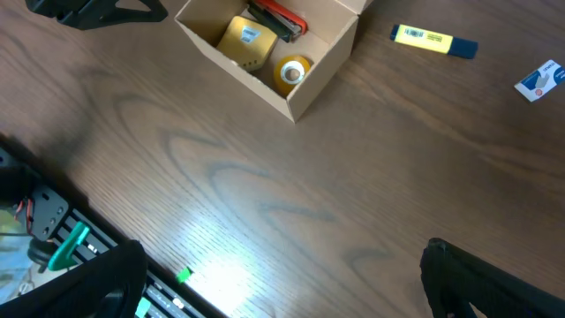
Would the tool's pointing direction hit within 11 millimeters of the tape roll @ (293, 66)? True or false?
false
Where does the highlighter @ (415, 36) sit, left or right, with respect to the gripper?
right
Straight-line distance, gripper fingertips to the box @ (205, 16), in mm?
403 millimeters
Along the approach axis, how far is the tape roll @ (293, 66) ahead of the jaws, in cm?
37 centimeters
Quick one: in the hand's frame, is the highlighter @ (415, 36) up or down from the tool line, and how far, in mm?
up by 60 millimeters
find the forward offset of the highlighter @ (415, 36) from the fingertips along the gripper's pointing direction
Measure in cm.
37 centimeters
